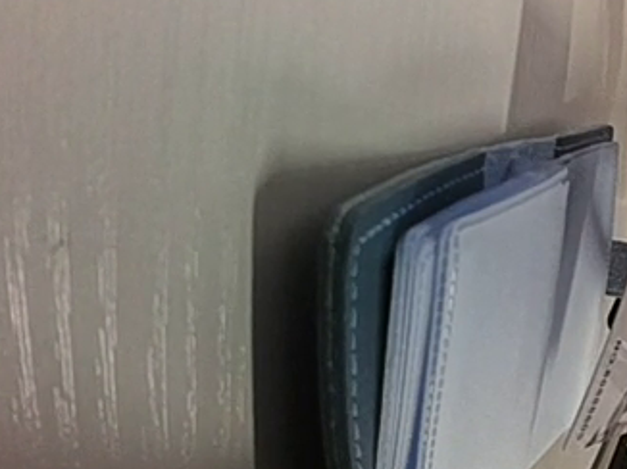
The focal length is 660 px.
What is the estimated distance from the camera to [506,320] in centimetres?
11.3

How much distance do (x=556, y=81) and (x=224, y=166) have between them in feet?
0.411

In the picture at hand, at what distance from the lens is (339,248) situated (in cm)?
7.2

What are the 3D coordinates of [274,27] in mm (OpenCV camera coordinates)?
(-4, -21, 66)

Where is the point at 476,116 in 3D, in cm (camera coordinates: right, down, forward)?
(3.0, -2.2, 11.6)

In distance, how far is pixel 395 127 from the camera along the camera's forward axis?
9.1 centimetres

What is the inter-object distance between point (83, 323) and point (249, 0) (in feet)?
0.112

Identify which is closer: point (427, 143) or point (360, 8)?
point (360, 8)

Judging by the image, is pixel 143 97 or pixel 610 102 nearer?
pixel 143 97

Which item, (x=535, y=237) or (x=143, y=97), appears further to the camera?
(x=535, y=237)

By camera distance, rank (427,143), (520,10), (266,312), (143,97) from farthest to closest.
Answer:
(520,10) > (427,143) > (266,312) > (143,97)

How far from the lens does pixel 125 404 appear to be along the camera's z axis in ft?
0.194

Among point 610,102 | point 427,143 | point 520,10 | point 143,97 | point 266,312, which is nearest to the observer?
point 143,97

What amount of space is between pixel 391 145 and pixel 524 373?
0.215ft

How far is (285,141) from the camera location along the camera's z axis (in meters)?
0.071

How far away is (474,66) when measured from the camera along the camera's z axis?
111mm

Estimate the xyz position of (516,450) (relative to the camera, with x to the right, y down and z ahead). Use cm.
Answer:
(4.6, 5.0, 14.1)

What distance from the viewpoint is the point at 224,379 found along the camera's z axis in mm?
70

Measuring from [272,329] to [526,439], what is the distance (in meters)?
0.096

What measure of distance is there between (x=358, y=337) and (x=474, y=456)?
0.053m

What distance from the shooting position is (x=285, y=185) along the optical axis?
73 mm

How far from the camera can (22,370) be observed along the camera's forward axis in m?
0.049

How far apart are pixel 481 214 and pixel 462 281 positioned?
0.034 feet
